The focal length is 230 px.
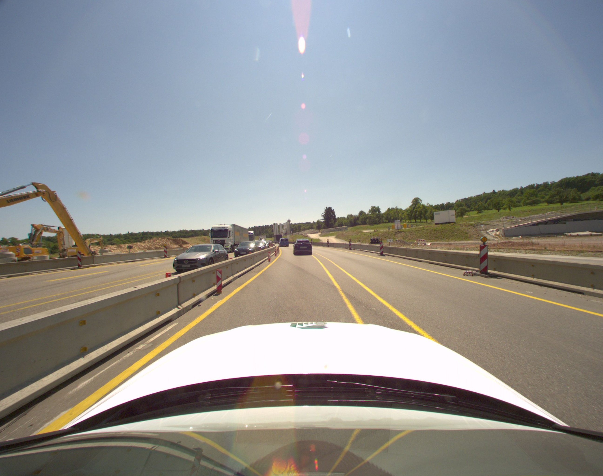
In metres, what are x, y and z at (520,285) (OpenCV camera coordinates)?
(6.46, 1.46, 6.77)

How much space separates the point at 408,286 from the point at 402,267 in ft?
15.8

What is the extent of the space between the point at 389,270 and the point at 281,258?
32.3 feet

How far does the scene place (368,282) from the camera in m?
7.75

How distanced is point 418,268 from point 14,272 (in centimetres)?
2163

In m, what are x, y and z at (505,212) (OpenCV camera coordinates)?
(57.82, -6.90, 65.32)

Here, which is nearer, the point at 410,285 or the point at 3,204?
the point at 410,285

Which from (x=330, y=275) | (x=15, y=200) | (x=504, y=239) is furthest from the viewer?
(x=504, y=239)

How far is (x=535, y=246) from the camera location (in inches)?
1108

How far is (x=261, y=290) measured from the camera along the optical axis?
6.91 m

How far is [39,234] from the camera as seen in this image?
105ft

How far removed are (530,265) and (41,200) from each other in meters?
33.6

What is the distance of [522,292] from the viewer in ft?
19.6

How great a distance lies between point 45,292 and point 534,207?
88194 millimetres

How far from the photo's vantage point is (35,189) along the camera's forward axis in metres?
19.7

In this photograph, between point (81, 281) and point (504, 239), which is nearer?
point (81, 281)

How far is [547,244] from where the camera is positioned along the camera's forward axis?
27.2m

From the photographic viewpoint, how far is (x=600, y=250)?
21.7m

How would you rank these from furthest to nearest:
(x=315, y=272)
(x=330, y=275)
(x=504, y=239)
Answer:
(x=504, y=239) → (x=315, y=272) → (x=330, y=275)

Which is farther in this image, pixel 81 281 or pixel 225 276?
pixel 81 281

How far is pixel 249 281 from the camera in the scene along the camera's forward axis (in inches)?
328

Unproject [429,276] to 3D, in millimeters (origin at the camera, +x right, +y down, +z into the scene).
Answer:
(4793, 1504, 8753)

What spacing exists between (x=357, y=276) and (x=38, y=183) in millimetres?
28535
